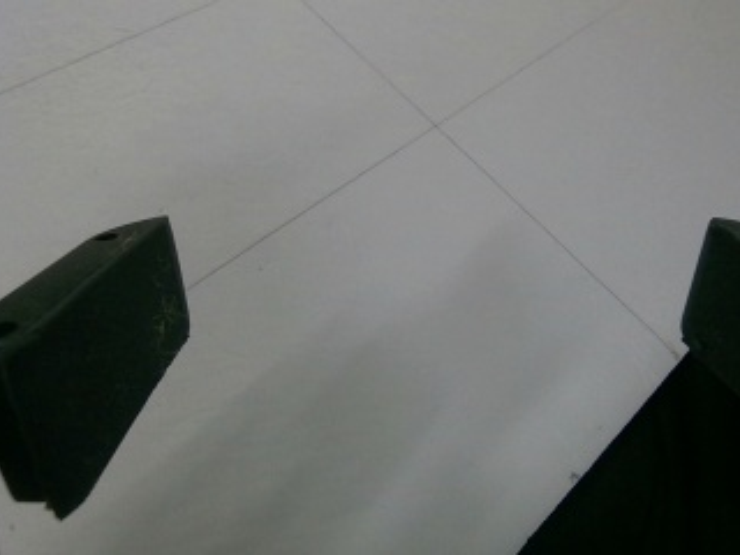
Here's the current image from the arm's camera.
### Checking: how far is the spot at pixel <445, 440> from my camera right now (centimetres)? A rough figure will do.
Its depth is about 13 centimetres.

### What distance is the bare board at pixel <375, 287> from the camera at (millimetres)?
It's 147 millimetres away.

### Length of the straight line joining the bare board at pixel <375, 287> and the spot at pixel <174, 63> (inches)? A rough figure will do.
The distance is about 4 inches.

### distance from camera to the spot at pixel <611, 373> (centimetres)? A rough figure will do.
Roughly 14 centimetres from the viewpoint.

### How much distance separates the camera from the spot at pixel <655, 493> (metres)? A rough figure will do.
Approximately 0.13 metres.

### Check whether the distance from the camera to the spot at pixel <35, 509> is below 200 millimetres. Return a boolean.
True

